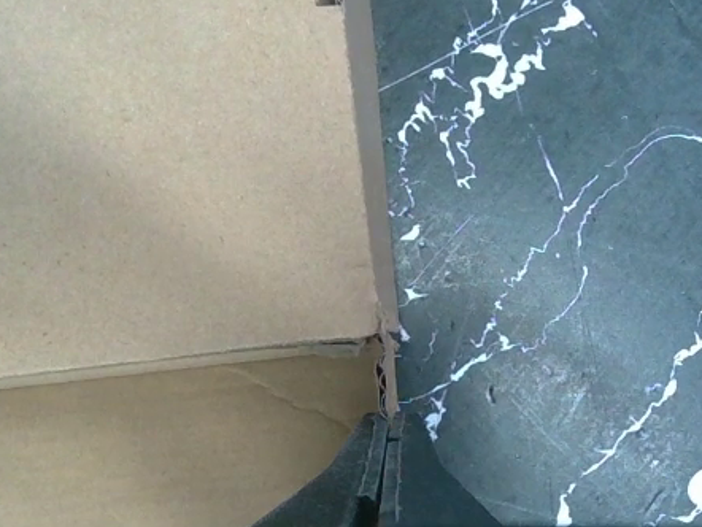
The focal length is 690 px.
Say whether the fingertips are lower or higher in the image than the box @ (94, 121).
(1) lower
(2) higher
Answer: (1)
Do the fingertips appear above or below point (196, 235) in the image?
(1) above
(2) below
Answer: (2)
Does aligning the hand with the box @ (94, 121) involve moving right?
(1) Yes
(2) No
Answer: (2)
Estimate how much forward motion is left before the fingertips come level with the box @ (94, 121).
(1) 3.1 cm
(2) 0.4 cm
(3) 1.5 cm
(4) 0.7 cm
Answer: (1)
